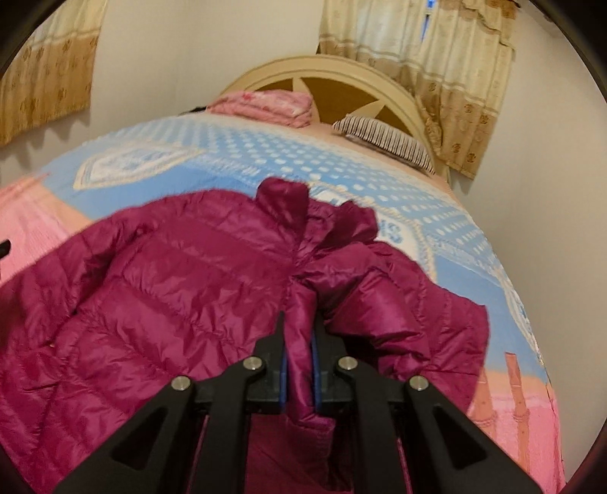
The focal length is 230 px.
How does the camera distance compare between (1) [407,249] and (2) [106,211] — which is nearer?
(2) [106,211]

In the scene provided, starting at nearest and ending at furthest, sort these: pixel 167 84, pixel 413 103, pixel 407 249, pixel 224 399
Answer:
1. pixel 224 399
2. pixel 407 249
3. pixel 413 103
4. pixel 167 84

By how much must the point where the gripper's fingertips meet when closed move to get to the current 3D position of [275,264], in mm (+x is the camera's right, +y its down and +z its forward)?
(-24, -31, 132)

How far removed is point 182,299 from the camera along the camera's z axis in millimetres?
180

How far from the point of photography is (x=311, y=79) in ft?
4.07

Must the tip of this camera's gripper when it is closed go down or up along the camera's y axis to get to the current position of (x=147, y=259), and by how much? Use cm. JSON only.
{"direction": "up", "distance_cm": 3.7}

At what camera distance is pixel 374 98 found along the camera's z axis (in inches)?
47.46

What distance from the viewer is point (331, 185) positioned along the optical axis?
554 mm

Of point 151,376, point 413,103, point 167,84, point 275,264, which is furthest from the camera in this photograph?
point 167,84

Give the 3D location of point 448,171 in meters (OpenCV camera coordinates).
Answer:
(1.088, -0.629, 1.312)

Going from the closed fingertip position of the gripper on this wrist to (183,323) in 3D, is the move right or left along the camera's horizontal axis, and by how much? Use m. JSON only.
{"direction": "left", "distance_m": 0.092}

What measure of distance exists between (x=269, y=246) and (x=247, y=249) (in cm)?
3.2

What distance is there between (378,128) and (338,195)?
3.059 feet

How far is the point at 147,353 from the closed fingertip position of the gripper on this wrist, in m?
0.12

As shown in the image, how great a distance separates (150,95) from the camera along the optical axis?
1.26 meters

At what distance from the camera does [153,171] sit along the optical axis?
0.42m

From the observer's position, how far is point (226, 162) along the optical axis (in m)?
0.52

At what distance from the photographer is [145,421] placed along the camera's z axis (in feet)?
0.14

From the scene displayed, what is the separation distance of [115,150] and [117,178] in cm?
24.4

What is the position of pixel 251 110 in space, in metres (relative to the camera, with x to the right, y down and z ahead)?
(-0.243, -0.806, 1.059)

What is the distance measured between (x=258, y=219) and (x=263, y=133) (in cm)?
70.0

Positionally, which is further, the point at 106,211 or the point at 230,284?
the point at 106,211

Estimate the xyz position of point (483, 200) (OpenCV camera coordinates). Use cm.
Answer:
(145.5, -45.6, 133.2)

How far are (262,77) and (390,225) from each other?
1.56 m

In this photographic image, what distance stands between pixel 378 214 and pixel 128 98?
192.2 cm

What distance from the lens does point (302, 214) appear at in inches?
12.04

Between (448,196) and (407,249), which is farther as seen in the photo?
(448,196)
